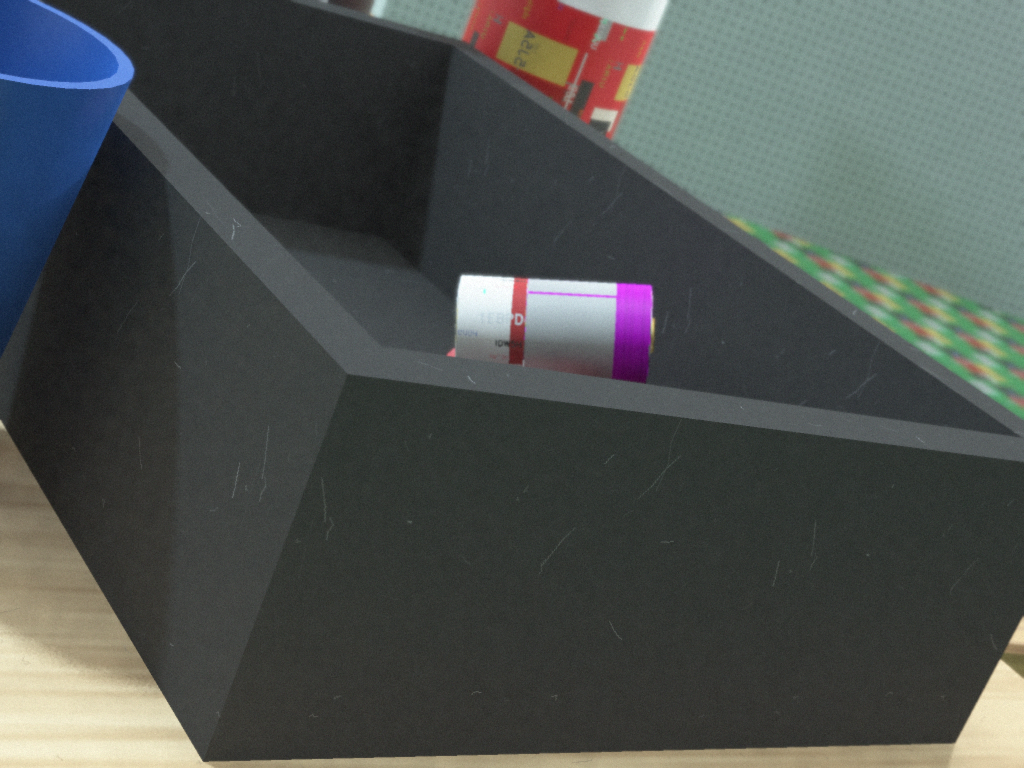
Input: Work out how much farther the battery seen at column 557, row 325 lies from the camera than point column 470, row 651 does. Round it.
Output: about 5 inches
Input: What's the range from the camera to point column 597, row 265? Round it.
Output: about 21 inches
Input: Could you figure out which of point column 287, row 282 and point column 875, row 429 is farther away?
Output: point column 875, row 429
Input: How far are point column 597, row 265 and the battery seen at column 557, row 325 from each other? Round it.
Output: about 3 inches
Input: how far away is point column 573, row 728 from the camera in this shot
Round it.
Output: about 14 inches
